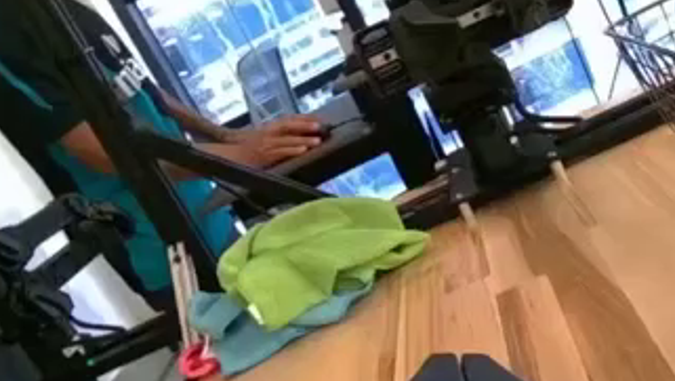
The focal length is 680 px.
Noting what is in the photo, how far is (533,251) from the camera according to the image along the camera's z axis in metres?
0.579

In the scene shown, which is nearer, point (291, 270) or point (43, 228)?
point (291, 270)

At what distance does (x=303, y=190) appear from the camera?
77.8cm

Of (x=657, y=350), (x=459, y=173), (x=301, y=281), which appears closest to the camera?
(x=657, y=350)

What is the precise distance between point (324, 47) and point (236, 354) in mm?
3146

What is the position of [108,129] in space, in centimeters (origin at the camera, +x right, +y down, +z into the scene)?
(-24.5, -6.3, 77.6)

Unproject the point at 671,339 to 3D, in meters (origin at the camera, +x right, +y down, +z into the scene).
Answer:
(0.195, 0.086, 0.375)

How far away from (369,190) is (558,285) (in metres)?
0.789

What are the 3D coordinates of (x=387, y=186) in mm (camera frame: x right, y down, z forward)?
(97, -6, 1274)

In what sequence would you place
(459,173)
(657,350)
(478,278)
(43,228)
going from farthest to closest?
1. (43,228)
2. (459,173)
3. (478,278)
4. (657,350)

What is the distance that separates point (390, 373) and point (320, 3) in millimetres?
2136

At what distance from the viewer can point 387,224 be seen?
0.713 metres

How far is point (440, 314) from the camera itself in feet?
1.825

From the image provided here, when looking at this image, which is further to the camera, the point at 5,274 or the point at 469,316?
the point at 5,274

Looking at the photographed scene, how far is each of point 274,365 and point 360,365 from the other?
0.120m

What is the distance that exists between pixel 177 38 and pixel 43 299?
121.65 inches

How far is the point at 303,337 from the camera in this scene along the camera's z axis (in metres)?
0.660

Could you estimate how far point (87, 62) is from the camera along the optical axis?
76.4cm

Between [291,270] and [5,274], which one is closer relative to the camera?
[291,270]

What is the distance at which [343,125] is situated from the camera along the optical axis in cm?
129.1

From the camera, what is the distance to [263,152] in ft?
4.180

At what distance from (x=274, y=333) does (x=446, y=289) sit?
0.178 metres

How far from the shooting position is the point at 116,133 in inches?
30.61
